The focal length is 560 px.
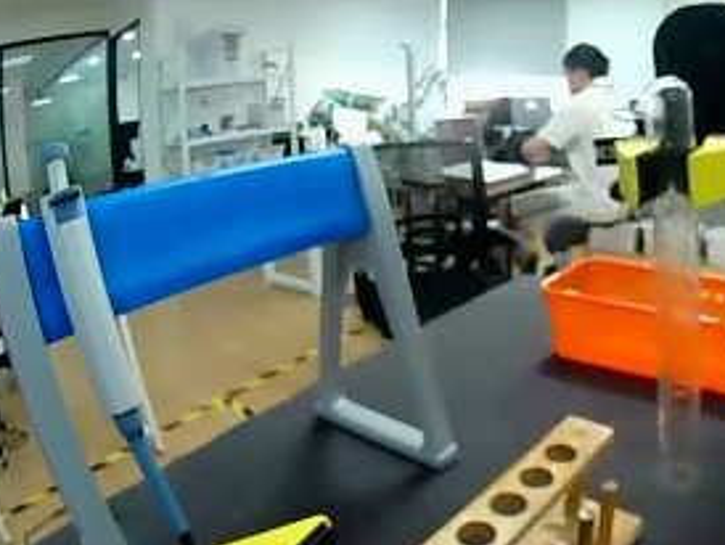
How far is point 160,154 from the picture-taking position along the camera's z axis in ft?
15.332

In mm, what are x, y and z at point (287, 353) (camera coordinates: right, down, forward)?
(-366, 371, 2648)

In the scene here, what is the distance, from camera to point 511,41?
226.34 inches

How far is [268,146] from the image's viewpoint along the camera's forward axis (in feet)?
16.762

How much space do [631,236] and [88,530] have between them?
394.3cm

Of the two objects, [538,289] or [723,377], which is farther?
[538,289]

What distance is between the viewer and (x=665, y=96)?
19.6 cm

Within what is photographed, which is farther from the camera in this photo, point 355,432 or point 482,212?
point 482,212

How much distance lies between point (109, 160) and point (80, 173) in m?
0.355

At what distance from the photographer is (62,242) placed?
10.52 inches

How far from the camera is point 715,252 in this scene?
10.491 feet

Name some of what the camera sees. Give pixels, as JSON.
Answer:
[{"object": "held tube", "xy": [678, 332]}]

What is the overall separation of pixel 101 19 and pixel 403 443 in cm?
612.9

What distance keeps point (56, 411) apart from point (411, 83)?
317.4 centimetres

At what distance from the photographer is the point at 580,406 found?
0.527 m

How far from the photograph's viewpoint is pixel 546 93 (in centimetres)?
562.4

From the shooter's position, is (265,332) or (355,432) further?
(265,332)

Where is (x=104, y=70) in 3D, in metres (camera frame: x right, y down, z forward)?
(-2.855, -2.092, 5.239)
